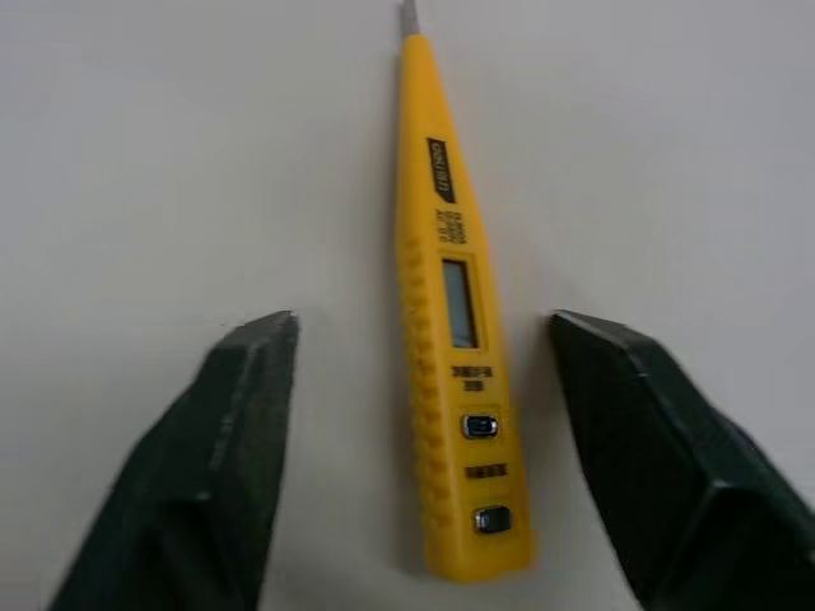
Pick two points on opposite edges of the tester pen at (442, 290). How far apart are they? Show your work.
Physical size ≈ 1.7 cm
Edges: (400, 295), (493, 285)
Size in the image = sqrt((493 - 400)^2 + (295 - 285)^2) = 94 px
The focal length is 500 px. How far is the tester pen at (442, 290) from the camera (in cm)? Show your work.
Depth = focal length * physical size / size in the image = 500 * 1.7 / 94 = 9.0 cm
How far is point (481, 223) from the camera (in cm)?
10.1
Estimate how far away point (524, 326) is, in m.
0.10
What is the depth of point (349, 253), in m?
0.10
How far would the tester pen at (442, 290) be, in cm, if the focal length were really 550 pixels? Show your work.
Depth = focal length * physical size / size in the image = 550 * 1.7 / 94 = 9.9 cm
